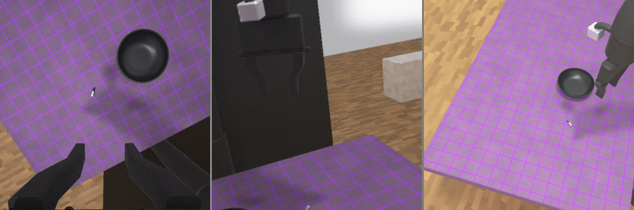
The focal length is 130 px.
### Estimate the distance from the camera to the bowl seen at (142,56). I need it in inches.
12 inches

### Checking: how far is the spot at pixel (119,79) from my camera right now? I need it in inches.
13 inches

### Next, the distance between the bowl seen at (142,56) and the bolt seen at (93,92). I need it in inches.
6 inches

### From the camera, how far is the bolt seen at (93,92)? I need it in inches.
12 inches

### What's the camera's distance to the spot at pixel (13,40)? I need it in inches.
12 inches

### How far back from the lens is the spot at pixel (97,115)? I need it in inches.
13 inches

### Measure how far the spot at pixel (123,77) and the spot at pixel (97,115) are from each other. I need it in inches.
5 inches

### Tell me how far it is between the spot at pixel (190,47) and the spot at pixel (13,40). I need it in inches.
17 inches

